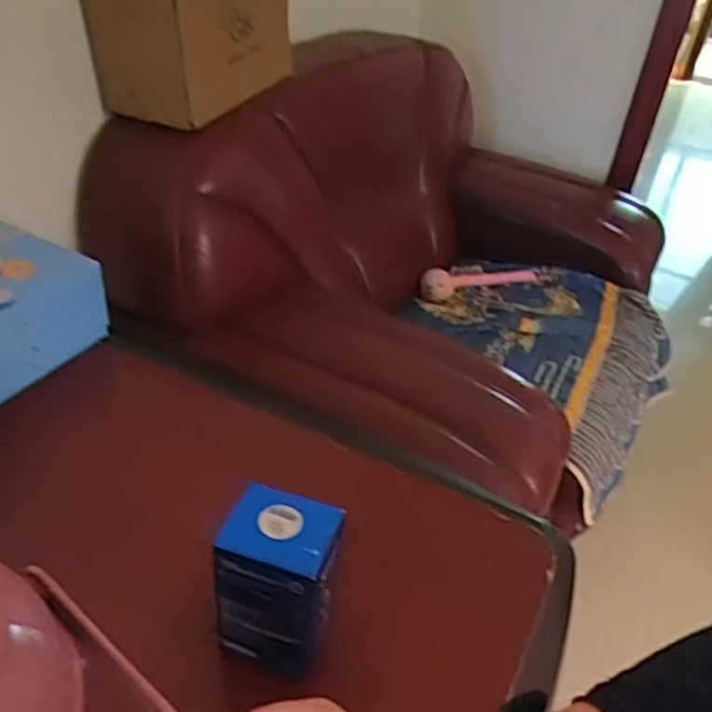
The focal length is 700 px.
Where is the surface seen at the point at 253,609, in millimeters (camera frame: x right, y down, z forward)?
(-79, 195, 537)

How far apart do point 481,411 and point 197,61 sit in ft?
2.42

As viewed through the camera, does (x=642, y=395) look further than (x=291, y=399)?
Yes

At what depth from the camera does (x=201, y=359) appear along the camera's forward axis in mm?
1150

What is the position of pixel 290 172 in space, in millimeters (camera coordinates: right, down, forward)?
(-126, -352, 1345)

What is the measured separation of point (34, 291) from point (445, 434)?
0.63 m

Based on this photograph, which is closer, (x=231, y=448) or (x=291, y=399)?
(x=231, y=448)

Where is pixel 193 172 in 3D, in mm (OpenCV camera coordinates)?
(-271, -305, 1166)

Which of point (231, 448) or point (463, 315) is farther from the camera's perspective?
point (463, 315)

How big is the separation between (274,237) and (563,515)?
2.574 feet

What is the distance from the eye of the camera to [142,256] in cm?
115.0

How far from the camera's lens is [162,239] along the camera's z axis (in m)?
1.14

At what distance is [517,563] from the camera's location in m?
0.71

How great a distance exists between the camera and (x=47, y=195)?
1.57 m

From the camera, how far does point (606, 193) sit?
195.0cm

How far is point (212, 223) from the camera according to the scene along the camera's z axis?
119.9 centimetres

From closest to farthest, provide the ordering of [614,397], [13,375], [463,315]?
[13,375]
[614,397]
[463,315]

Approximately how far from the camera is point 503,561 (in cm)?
71.8

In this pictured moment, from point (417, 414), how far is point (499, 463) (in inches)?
6.08

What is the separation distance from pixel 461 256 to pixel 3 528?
1.40 meters

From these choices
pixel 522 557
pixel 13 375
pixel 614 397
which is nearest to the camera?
pixel 522 557

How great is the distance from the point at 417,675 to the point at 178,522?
0.30 metres

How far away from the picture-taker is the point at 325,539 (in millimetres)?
516
